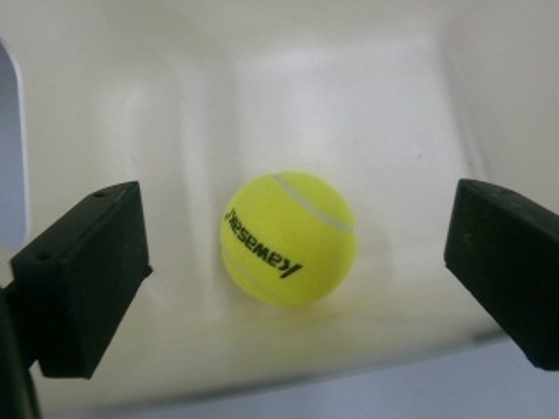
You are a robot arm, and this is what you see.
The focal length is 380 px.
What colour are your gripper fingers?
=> Black
Can you tell how far the yellow tennis ball at (x=287, y=238) is from the camera in millimetres?
=> 181 mm.
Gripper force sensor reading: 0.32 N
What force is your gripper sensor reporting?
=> 0.32 N
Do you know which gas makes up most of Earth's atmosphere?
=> Nitrogen
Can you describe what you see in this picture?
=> A tennis ball with a brand name printed on it rests inside a smooth, pale container, with a dark gripper finger on each side of the view.
